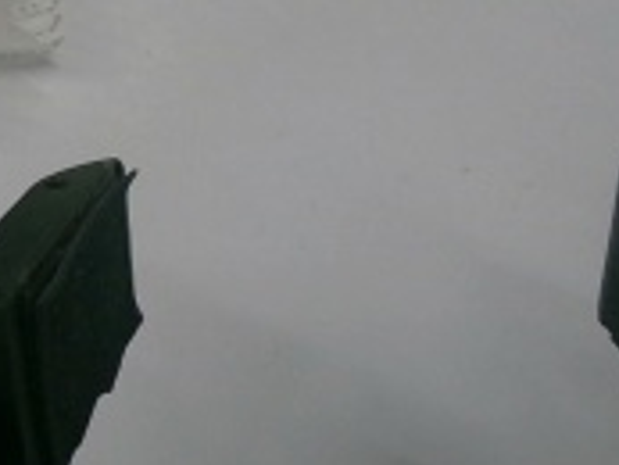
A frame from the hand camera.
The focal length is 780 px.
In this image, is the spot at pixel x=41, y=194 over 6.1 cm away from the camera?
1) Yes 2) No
1) Yes
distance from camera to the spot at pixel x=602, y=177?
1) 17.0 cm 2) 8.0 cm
1) 17.0 cm
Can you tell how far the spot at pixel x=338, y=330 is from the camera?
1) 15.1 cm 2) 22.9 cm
1) 15.1 cm
